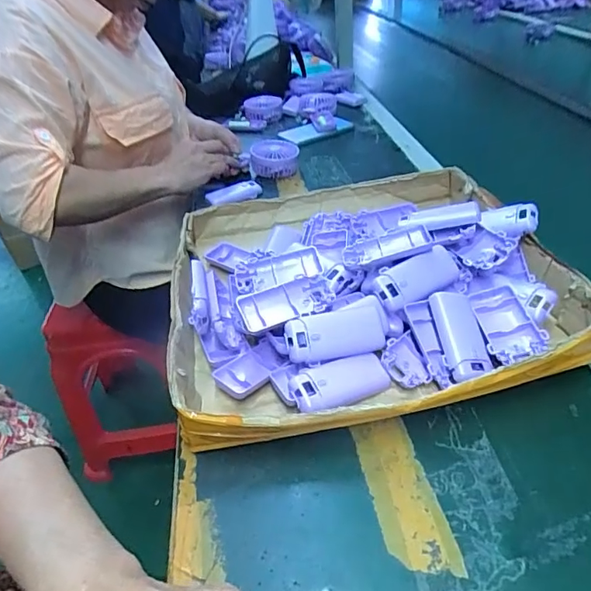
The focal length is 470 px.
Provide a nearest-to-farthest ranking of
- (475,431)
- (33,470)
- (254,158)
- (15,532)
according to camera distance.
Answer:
(15,532) < (33,470) < (475,431) < (254,158)

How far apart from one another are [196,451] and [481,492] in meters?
0.24

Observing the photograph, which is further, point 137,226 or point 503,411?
point 137,226

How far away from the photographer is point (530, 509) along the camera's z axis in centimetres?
35.5

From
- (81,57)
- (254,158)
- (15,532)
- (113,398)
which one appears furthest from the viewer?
(113,398)

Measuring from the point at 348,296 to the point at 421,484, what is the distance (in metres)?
0.21

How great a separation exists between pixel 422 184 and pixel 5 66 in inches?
22.91

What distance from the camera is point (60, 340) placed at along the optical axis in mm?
1036

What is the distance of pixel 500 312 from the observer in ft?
1.58

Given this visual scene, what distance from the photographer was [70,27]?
0.69 meters

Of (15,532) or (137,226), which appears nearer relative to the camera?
(15,532)

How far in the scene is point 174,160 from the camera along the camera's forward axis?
0.80 meters

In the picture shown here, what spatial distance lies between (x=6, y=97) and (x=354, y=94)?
897 millimetres

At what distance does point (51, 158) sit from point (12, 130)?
0.06 meters

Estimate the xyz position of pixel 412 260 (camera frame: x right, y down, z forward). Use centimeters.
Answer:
(12.3, -3.7, 49.4)

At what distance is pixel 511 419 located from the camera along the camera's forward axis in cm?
41.9

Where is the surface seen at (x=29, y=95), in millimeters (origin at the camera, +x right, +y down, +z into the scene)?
(-351, -264, 618)

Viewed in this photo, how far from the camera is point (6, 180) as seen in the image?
2.020ft

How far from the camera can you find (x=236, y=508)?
0.38 metres

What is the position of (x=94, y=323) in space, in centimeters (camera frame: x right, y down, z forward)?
(-44.6, 6.3, 104.1)

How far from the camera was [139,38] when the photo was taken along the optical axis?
0.86 m

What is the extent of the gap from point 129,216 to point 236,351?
514 mm

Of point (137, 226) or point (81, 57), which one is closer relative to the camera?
point (81, 57)
